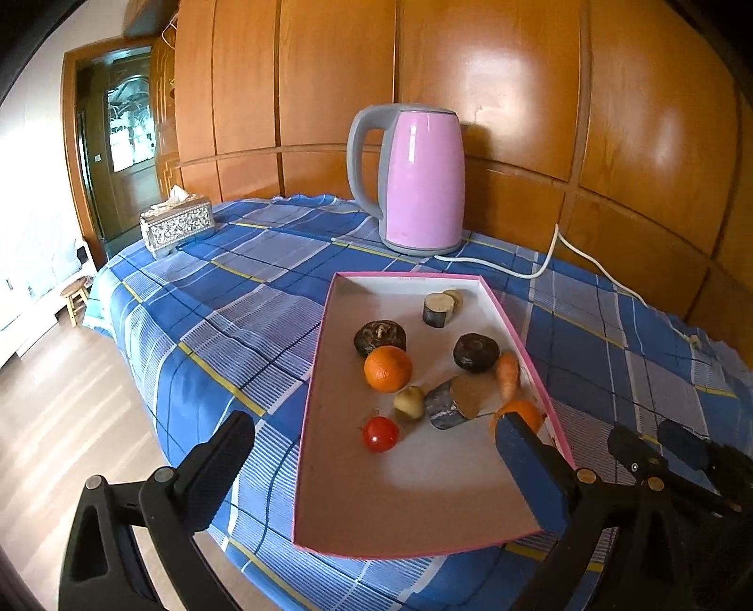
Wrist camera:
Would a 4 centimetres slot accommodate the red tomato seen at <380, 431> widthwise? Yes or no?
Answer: yes
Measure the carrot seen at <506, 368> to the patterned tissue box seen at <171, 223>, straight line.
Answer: 64.9 centimetres
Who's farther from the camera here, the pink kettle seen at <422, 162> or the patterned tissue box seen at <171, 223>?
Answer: the patterned tissue box
